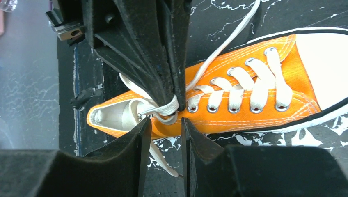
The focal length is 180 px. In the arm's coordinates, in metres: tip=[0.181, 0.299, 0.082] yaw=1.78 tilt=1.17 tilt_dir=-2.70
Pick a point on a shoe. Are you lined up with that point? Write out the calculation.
Shoe: pixel (254, 111)
Spot straight below the gripper: (172, 122)
Gap right in the picture ≈ 0.069 m
Gap up in the picture ≈ 0.006 m
Picture right, in the arm's axes = (cos(yaw), sin(yaw)) = (cos(1.78), sin(1.78)) = (-0.208, 0.978)
Picture up, in the arm's axes = (-sin(yaw), cos(yaw)) = (-0.978, -0.208)
Move = gap right × picture right + gap up × picture up = 0.069 × (-0.208, 0.978) + 0.006 × (-0.978, -0.208) = (-0.020, 0.066) m
New position = tip + move = (0.181, 0.299) + (-0.020, 0.066) = (0.161, 0.365) m
Distance to move = √((-0.020)² + 0.066²) = 0.069 m
Lined up (within 0.02 m)? 0.069 ≥ 0.02, so no
